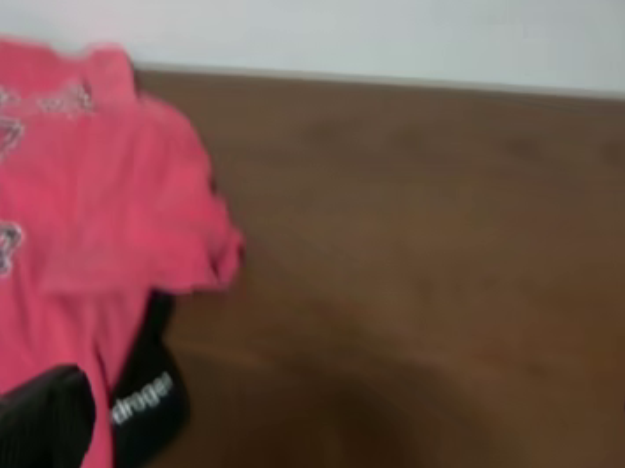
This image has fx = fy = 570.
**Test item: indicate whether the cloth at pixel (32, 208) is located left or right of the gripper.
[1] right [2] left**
2

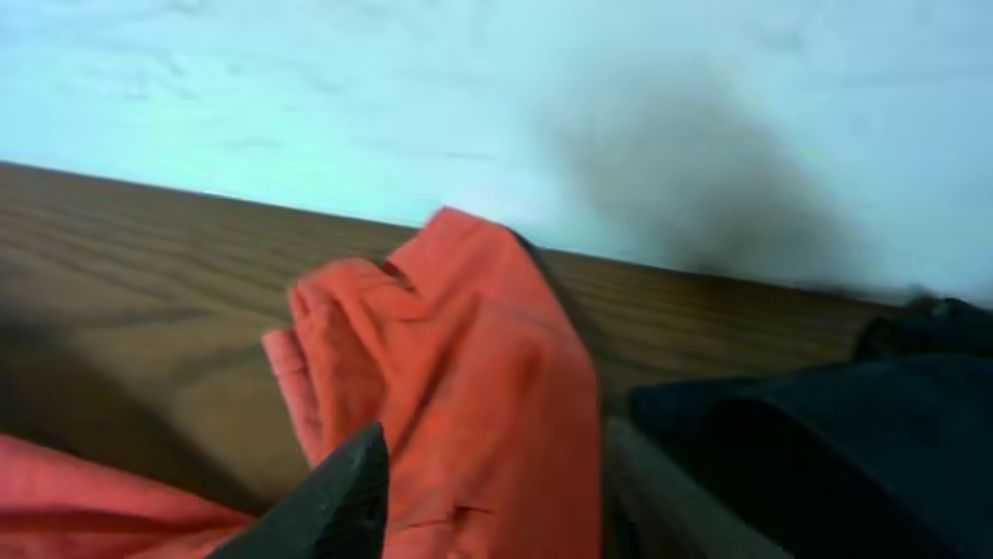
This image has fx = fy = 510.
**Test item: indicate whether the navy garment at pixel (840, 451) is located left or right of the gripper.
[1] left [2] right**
2

